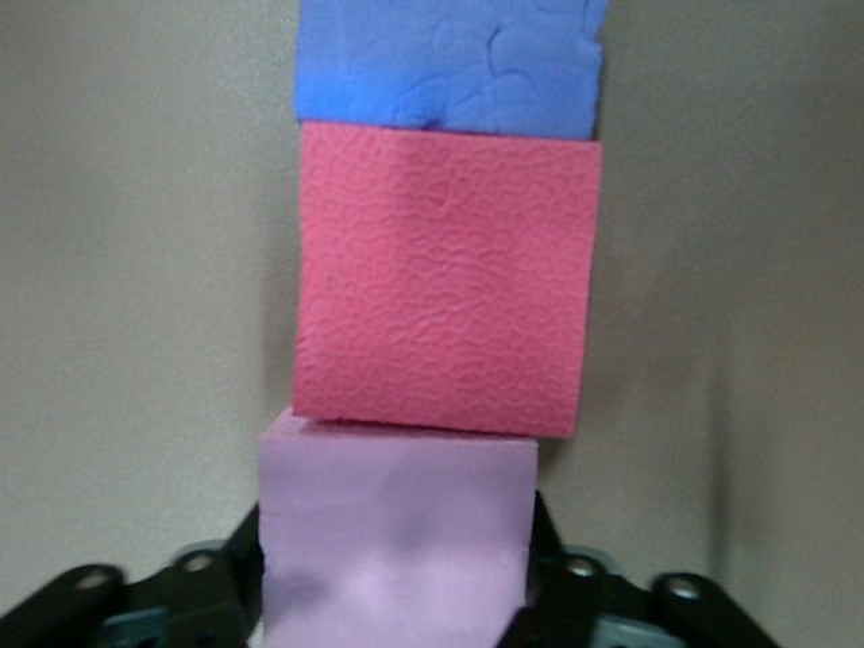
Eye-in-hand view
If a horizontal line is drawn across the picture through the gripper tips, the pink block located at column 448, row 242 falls above it.
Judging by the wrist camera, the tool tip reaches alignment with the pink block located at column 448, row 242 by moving up.
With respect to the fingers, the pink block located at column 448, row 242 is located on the right.
